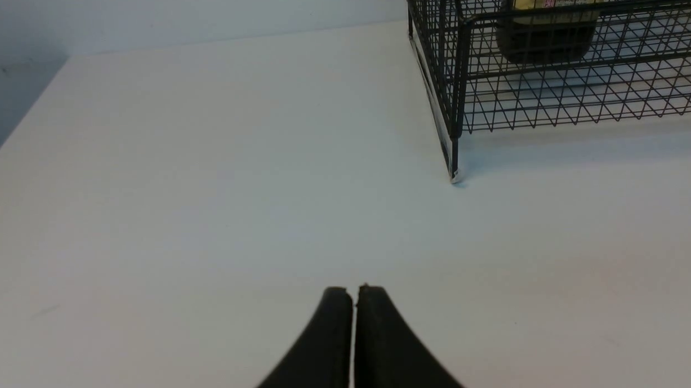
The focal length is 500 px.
In camera coordinates, the surface at column 651, row 169 has a depth of 34 centimetres.
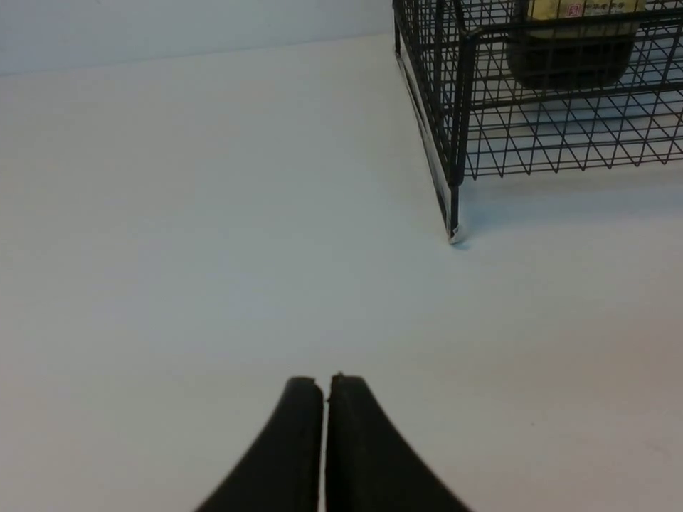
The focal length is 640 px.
In camera coordinates, the surface at column 260, row 92 has a depth of 50 centimetres.
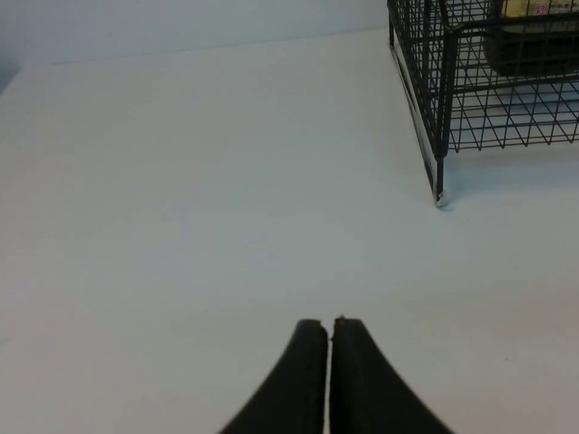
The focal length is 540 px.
In camera coordinates, the surface at column 264, row 112 has a depth of 46 centimetres.
